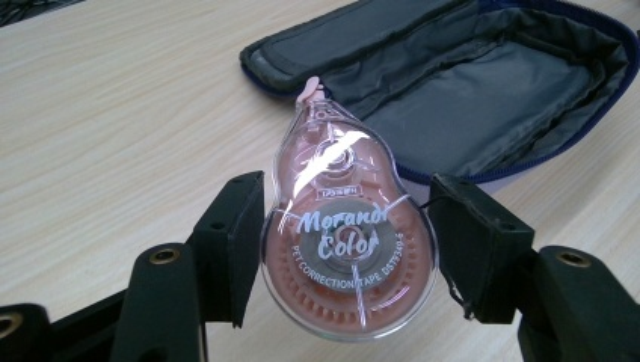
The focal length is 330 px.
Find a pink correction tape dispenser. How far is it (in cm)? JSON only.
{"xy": [349, 251], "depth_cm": 8.2}
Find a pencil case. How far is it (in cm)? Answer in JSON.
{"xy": [483, 80], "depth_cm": 26.2}
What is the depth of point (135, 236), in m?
0.20
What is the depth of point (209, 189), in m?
0.22
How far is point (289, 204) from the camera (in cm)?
8.8
